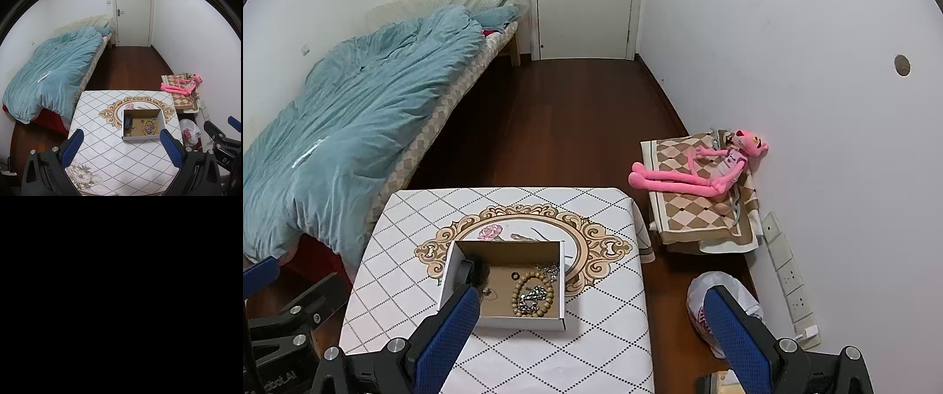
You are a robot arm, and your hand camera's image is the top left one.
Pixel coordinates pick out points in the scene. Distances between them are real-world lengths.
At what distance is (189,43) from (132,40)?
1.631 metres

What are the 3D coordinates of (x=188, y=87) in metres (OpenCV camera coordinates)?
(0.686, -0.154, 0.751)

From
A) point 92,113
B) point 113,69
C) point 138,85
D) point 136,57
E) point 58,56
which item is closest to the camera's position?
point 92,113

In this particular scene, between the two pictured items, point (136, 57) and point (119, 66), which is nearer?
point (119, 66)

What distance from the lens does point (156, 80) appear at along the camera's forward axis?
130.3 cm

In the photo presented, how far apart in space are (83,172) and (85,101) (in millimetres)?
387

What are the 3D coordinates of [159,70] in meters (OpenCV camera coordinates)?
(0.673, -0.571, 1.460)

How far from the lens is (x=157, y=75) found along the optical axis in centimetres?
137.2

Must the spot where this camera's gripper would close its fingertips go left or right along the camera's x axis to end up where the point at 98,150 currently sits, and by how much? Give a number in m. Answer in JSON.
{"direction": "left", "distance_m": 0.099}

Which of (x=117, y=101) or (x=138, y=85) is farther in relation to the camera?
(x=138, y=85)

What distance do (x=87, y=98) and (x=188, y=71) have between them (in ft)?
3.714

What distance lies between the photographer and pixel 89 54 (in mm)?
723

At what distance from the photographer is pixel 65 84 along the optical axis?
432 mm

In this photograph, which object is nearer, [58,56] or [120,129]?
[120,129]

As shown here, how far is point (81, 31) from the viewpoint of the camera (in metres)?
1.263

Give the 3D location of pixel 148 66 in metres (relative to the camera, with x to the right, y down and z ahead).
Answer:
(0.493, -0.642, 1.518)

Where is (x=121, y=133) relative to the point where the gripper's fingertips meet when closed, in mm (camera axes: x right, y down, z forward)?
(0, 106, 275)

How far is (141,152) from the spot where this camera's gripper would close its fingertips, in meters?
0.296

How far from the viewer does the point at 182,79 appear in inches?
33.58

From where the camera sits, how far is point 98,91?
562 mm

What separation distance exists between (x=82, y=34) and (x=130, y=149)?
1.743 metres

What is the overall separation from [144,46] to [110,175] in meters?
2.642

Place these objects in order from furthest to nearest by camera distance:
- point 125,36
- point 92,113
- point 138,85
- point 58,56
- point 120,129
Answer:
1. point 125,36
2. point 138,85
3. point 58,56
4. point 92,113
5. point 120,129

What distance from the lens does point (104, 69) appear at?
1476mm

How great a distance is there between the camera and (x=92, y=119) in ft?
1.467

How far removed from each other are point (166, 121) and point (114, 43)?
2327 millimetres

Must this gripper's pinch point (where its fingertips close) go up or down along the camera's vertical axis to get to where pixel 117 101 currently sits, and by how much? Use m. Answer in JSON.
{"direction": "up", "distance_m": 0.042}
